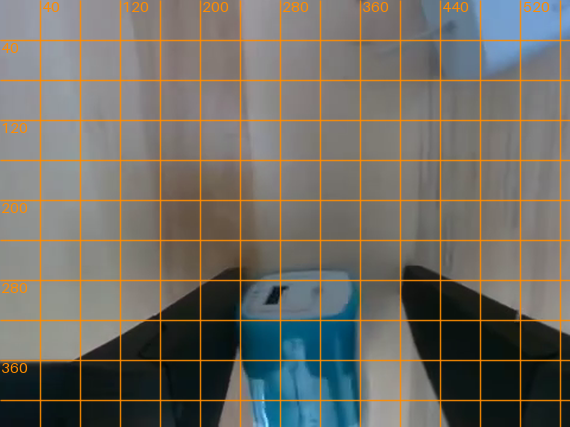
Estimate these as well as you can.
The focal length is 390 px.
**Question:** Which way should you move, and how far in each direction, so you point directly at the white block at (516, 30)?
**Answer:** Right 3.1 cm and up 6.4 cm.

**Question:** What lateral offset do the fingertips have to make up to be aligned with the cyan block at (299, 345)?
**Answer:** Left 0.9 cm.

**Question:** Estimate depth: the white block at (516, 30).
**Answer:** 6.9 cm.

